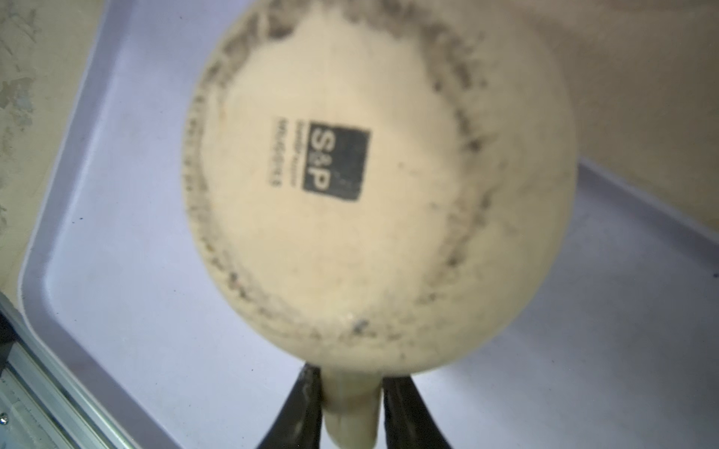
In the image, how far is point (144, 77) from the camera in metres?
0.156

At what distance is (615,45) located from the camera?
4.09 inches

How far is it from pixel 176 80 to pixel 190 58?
15mm

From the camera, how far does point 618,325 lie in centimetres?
10.9

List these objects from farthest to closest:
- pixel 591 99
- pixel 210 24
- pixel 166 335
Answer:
pixel 166 335
pixel 210 24
pixel 591 99

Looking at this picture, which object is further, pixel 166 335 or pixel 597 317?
pixel 166 335

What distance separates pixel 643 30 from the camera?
10.2 cm

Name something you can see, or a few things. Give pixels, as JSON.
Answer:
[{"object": "mug", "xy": [388, 240]}]

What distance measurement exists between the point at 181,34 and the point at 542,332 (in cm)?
24.2

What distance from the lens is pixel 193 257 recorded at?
15.8cm

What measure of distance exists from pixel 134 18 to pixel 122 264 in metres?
0.147

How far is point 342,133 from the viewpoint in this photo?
4.8cm

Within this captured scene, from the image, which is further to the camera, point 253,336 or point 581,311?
point 253,336

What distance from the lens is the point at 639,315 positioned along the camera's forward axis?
4.21 inches

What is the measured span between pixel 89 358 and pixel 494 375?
26.9 cm

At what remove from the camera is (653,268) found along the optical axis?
0.343ft

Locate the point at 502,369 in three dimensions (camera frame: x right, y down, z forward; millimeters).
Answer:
(71, 67, 121)

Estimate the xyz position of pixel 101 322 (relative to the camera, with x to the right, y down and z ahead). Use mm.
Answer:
(-182, 68, 180)
